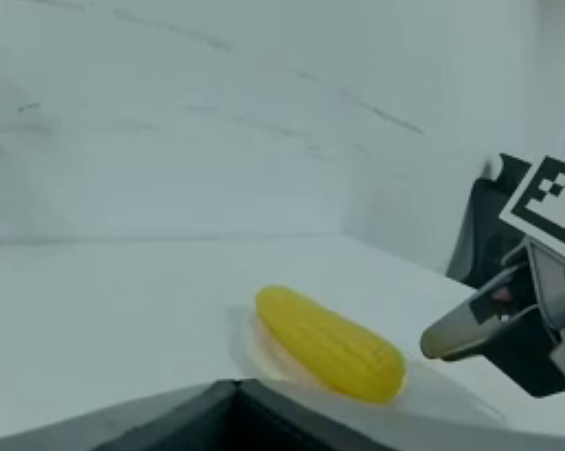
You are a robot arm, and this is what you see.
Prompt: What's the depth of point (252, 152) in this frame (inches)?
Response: 23.0

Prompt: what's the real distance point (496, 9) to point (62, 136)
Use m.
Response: 1.714

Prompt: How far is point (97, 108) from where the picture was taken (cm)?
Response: 38.7

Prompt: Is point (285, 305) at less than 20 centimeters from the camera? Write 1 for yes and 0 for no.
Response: 0

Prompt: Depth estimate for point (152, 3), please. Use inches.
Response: 15.2

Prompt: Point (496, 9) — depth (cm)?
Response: 121.0

